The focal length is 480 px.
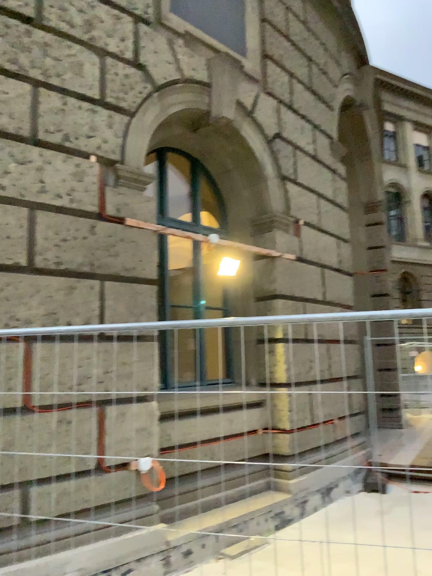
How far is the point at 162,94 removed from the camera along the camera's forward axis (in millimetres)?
4699

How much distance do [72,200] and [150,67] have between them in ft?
5.56

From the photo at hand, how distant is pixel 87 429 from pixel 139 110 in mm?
2858

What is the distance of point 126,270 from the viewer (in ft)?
13.5

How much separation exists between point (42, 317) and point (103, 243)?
81 cm

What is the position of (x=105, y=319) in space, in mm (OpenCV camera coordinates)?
(-889, 307, 3896)

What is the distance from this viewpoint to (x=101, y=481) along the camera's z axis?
3549 millimetres

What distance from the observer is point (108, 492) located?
141 inches

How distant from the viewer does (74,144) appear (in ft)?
13.1

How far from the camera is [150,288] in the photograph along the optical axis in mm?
4309

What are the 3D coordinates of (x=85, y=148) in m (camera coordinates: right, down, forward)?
(-1.10, -1.13, 4.05)

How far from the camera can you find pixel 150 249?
14.2 ft

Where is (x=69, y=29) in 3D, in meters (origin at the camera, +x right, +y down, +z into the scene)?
(-1.24, -2.15, 4.07)

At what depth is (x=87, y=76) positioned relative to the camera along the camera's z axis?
4141mm

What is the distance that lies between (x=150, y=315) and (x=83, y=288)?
72 cm

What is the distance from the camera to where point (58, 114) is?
12.8 ft
